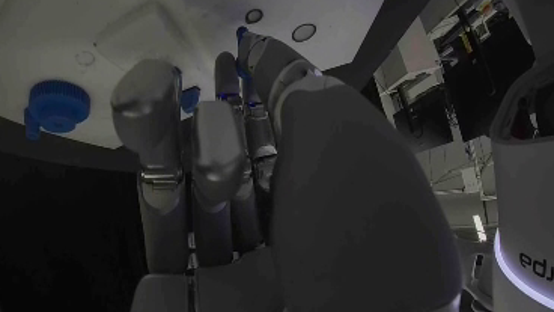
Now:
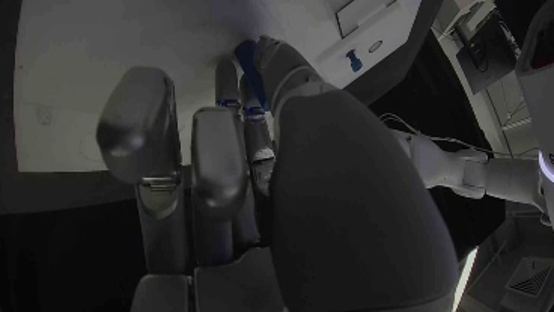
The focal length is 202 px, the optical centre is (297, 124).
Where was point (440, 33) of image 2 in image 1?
[382, 89]
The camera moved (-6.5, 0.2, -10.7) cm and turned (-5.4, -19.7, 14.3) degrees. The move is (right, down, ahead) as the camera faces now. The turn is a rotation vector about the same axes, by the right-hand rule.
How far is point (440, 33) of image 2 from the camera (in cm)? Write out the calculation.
Same point in image 1: (382, 89)
Lens distortion: too large to triangulate
Depth ≈ 120.3 cm
